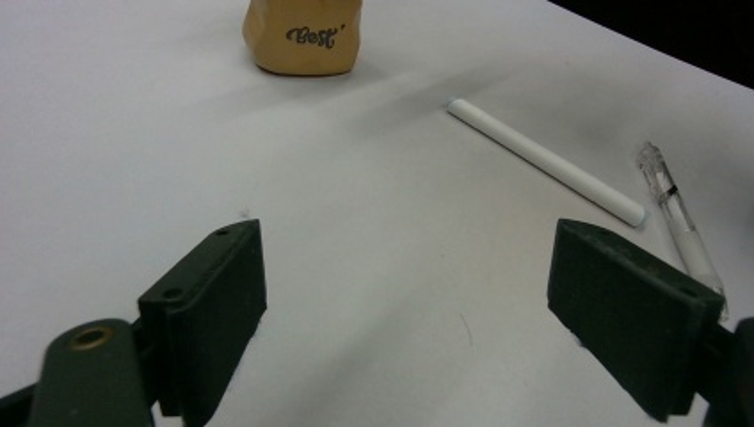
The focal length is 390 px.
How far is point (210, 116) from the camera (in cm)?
23.5
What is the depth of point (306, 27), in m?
0.25
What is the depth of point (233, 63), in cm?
28.0
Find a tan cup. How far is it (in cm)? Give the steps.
Pixel: (299, 31)
Opposite edges: (244, 38), (358, 38)
Apparent size = 358 - 244 = 114 px
True size: about 7.9 cm
Distance = focal length * true size / apparent size = 390 * 7.9 / 114 = 27.0 cm
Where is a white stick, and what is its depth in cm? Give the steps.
Pixel: (585, 184)
Opposite edges: (451, 103), (642, 219)
Apparent size = sqrt((642 - 451)^2 + (219 - 103)^2) = 223 px
True size: about 14.1 cm
Distance = focal length * true size / apparent size = 390 * 14.1 / 223 = 24.7 cm
